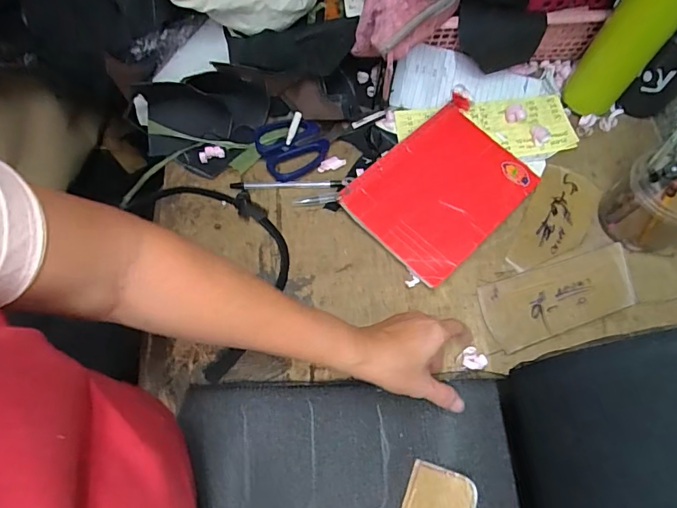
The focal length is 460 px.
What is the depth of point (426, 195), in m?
0.51
